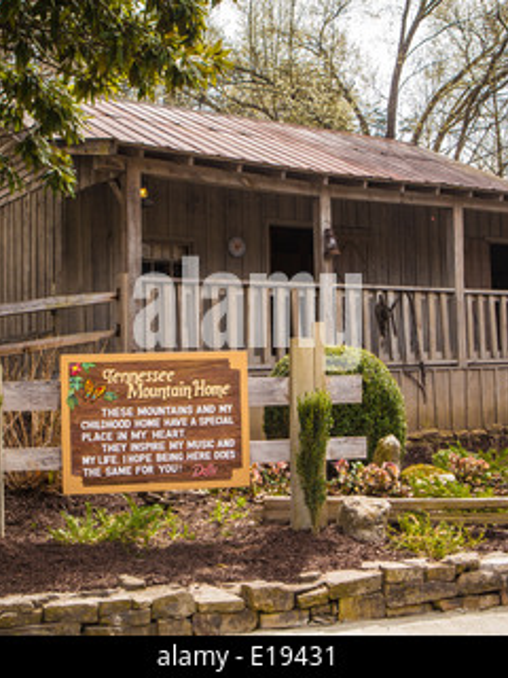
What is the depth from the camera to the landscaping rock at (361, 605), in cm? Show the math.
Edge pixels: (337, 610), (385, 605)
Physical span parallel to the image plane ≈ 29.1 cm
Apparent span = sqrt((385 - 337)^2 + (610 - 605)^2) = 48 px
Focal length ≈ 760 px
Depth = focal length * physical span / apparent span = 760 * 29.1 / 48 = 460.8 cm
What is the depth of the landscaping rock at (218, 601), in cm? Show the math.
Edge pixels: (193, 599), (243, 600)
Physical span parallel to the image plane ≈ 28.8 cm
Apparent span = sqrt((243 - 193)^2 + (600 - 599)^2) = 50 px
Depth = focal length * physical span / apparent span = 760 * 28.8 / 50 = 437.8 cm
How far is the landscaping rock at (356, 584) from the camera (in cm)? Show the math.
Edge pixels: (325, 586), (383, 576)
Physical span parallel to the image plane ≈ 35.4 cm
Apparent span = sqrt((383 - 325)^2 + (586 - 576)^2) = 59 px
Depth = focal length * physical span / apparent span = 760 * 35.4 / 59 = 456.0 cm
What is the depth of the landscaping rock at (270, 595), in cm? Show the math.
Edge pixels: (239, 594), (295, 597)
Physical span parallel to the image plane ≈ 32.8 cm
Apparent span = sqrt((295 - 239)^2 + (597 - 594)^2) = 56 px
Depth = focal length * physical span / apparent span = 760 * 32.8 / 56 = 445.1 cm
